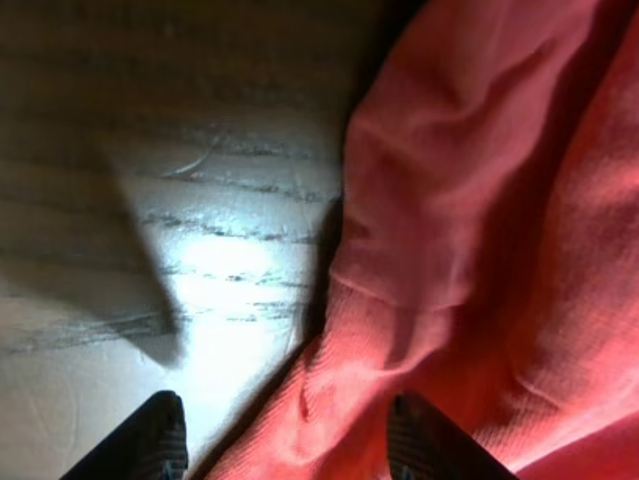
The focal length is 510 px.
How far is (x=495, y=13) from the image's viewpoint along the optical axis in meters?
0.074

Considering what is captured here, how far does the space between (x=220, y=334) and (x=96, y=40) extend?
5.8 centimetres

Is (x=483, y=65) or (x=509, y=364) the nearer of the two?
(x=483, y=65)

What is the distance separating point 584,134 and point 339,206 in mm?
42

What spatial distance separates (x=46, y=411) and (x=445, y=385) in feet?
0.276

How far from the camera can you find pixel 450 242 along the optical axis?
0.095m

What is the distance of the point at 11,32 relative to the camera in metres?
0.064

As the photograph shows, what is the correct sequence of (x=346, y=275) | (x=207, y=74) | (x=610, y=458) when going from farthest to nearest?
(x=610, y=458), (x=346, y=275), (x=207, y=74)

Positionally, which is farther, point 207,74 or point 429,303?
point 429,303

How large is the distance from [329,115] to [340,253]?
0.085 feet

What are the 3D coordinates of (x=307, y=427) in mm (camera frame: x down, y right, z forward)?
(42, -3, 114)

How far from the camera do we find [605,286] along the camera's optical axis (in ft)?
0.307

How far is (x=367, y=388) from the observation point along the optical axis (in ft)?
0.363

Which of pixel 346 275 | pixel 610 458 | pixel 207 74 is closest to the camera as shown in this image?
pixel 207 74

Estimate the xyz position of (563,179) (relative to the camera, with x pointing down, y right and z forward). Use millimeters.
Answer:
(-10, 42, 90)

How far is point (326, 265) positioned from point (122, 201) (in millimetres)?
38

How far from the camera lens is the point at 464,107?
81mm

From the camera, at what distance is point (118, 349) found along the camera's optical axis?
0.096 meters

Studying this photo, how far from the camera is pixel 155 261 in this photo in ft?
0.287

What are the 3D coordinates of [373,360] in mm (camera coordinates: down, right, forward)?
(25, 11, 106)

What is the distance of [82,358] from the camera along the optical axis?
0.315 feet

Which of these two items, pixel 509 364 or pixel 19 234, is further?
pixel 509 364

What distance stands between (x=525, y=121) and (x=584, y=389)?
0.179ft
